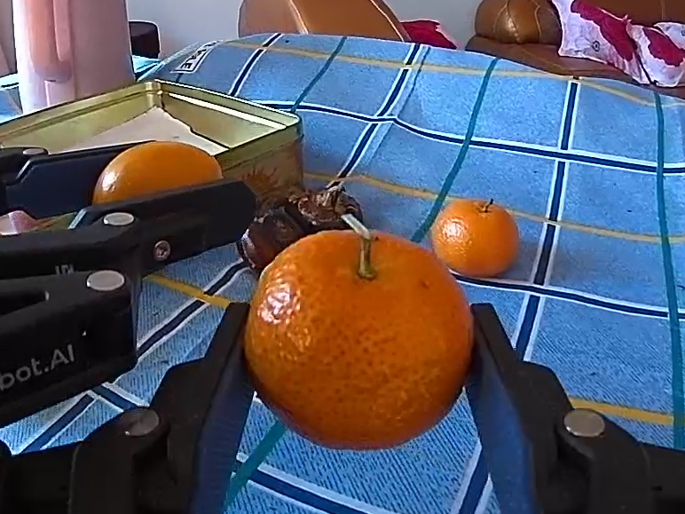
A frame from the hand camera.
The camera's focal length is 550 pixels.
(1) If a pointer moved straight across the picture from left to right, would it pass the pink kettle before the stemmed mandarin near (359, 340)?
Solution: Yes.
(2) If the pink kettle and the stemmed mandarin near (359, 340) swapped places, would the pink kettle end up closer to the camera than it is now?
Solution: Yes.
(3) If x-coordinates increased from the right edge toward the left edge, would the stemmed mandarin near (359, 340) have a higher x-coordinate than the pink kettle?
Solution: No.
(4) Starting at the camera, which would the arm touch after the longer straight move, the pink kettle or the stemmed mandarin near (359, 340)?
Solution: The pink kettle.
